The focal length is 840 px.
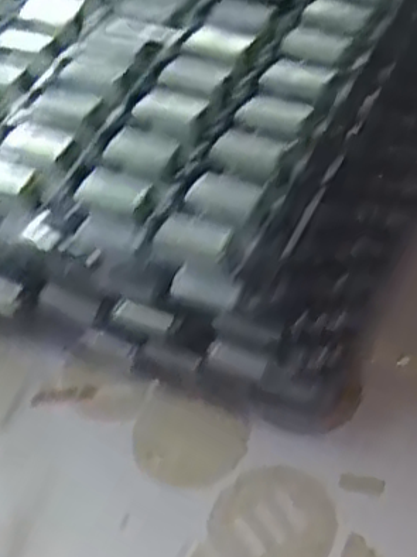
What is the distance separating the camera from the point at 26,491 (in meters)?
0.376

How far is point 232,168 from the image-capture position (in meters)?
0.342

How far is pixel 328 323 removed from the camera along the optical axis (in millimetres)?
391

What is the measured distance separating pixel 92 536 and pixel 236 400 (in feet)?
0.288

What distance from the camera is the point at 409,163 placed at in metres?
0.440

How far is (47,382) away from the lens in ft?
1.355

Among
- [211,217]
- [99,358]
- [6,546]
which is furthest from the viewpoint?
[99,358]

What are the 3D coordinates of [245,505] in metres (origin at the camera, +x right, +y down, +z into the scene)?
(0.016, 0.099, 0.359)

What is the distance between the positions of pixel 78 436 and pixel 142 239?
0.361 feet

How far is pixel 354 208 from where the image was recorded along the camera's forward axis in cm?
41.4

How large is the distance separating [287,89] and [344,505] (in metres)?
0.177

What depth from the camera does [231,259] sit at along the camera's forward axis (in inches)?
12.64

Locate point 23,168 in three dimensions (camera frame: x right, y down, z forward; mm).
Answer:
(-73, -41, 352)

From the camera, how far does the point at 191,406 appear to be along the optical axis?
15.25 inches

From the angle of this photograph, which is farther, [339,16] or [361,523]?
[339,16]

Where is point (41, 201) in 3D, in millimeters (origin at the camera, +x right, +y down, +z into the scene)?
(-66, -29, 351)

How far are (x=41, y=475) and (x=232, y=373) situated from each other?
100mm

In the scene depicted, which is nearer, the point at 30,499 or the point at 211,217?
the point at 211,217

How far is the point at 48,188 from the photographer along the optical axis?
1.159 ft

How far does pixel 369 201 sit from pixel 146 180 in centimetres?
12.8

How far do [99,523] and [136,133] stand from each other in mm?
166

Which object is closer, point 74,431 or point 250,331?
point 250,331

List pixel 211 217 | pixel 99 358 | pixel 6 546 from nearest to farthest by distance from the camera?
pixel 211 217
pixel 6 546
pixel 99 358
